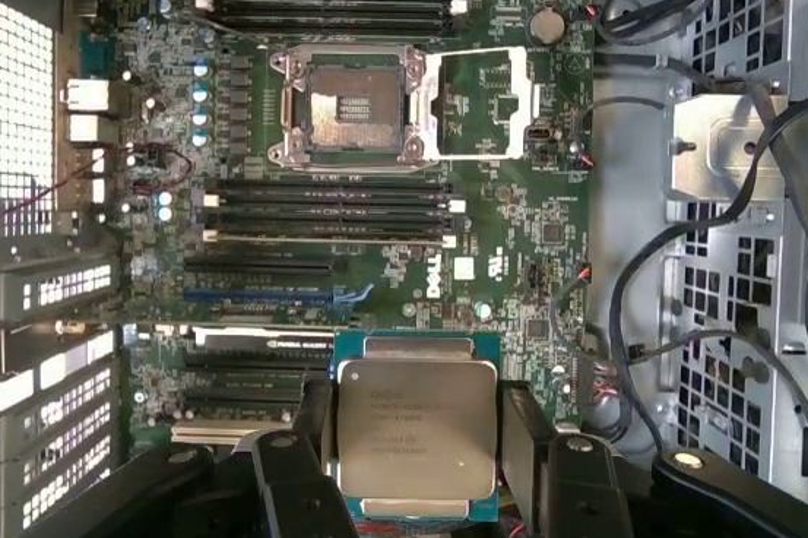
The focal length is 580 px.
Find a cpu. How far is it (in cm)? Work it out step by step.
Pixel: (420, 427)
Edges: (417, 331), (417, 516)
Size in the image = 516 - 331 = 185 px
Real size ≈ 5.0 cm
Distance = focal length × real size / size in the image = 580 × 5.0 / 185 = 15.7 cm
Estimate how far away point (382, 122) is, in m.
0.347
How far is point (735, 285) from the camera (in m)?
0.306
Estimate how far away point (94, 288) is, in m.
0.324
